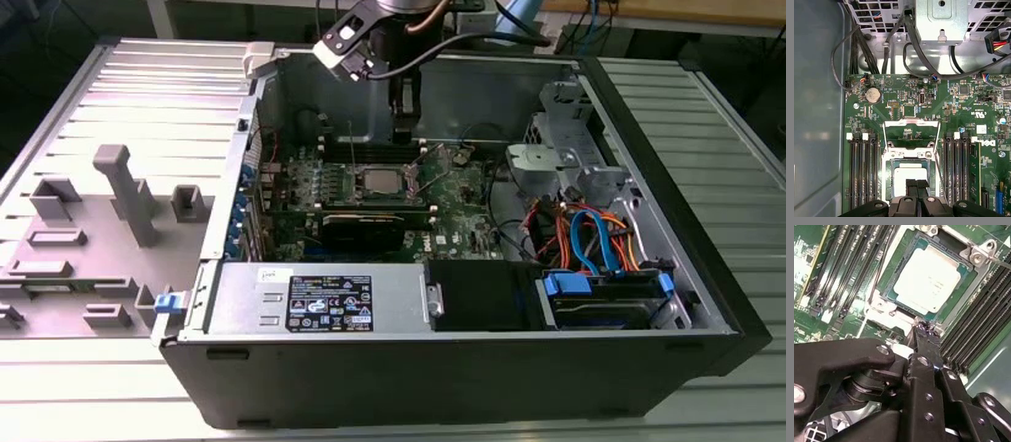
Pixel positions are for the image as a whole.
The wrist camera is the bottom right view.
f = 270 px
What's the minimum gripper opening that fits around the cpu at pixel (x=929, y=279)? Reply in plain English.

The true width of the cpu at pixel (x=929, y=279) is 43 mm.

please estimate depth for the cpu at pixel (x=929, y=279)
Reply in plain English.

The image puts the cpu at pixel (x=929, y=279) at a depth of 208 mm.

